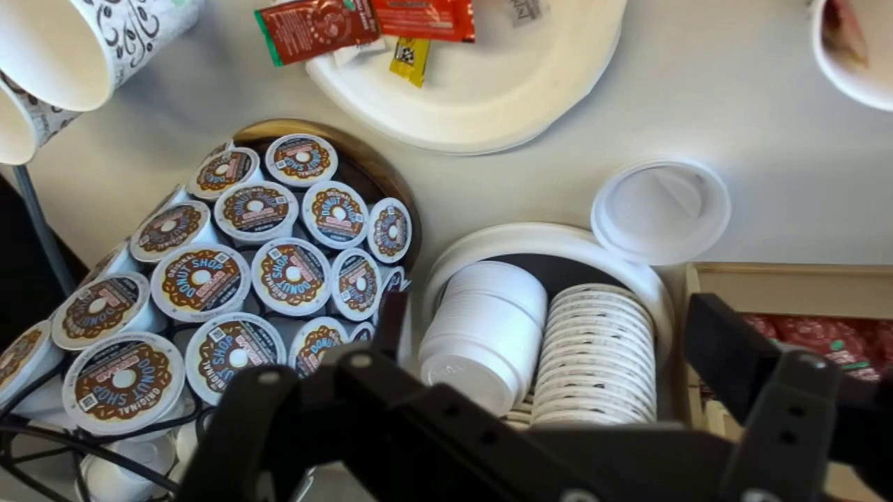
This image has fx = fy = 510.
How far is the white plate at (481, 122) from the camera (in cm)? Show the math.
Real size ≈ 18.4 cm
Edge pixels: (362, 122), (622, 26)
Size in the image = √((622 − 362)² + (122 − 26)²) = 277 px
Distance from the camera = focal length × real size ÷ size in the image = 510 × 18.4 ÷ 277 = 33.9 cm
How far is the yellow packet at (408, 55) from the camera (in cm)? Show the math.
Real size ≈ 2.7 cm
Edge pixels: (405, 78), (412, 38)
Size in the image = √((412 − 405)² + (78 − 38)²) = 41 px
Distance from the camera = focal length × real size ÷ size in the image = 510 × 2.7 ÷ 41 = 33.6 cm
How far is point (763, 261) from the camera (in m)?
0.398
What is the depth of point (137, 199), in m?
0.527
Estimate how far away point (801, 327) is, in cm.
36.2
